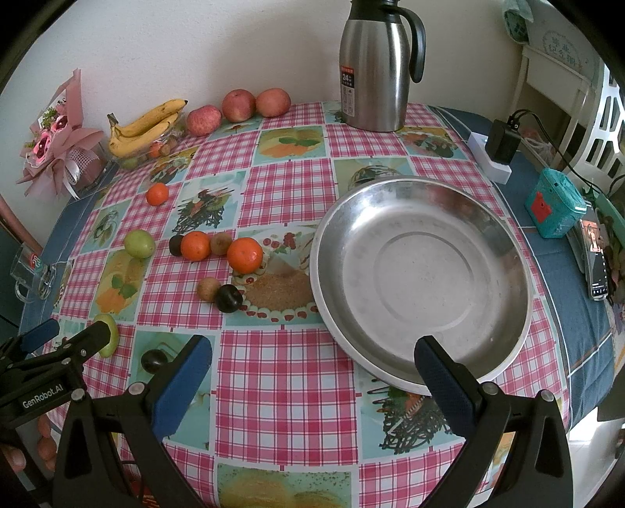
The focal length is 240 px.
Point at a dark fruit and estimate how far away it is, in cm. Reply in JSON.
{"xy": [229, 300], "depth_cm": 20.4}
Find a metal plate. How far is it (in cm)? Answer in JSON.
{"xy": [409, 258], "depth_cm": 23.1}
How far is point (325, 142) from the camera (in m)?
0.342
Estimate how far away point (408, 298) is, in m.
0.209
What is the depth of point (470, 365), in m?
0.161
